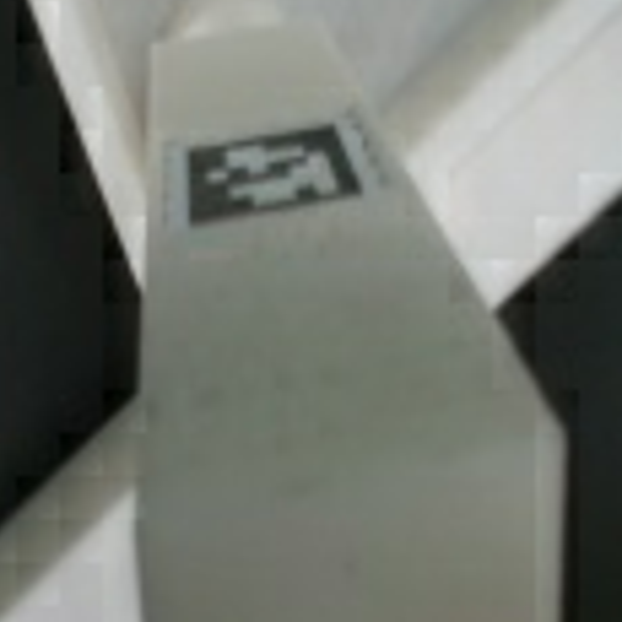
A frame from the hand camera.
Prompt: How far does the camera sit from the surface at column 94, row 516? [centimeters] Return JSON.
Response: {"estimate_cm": 18.4}

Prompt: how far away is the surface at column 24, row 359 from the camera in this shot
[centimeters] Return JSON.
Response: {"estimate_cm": 19.9}

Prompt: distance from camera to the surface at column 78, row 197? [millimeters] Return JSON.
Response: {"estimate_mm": 194}

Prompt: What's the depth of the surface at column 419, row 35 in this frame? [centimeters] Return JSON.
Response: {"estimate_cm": 19.8}

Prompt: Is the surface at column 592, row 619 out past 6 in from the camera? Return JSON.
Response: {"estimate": true}

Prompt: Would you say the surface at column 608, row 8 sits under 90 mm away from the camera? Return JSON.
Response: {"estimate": false}

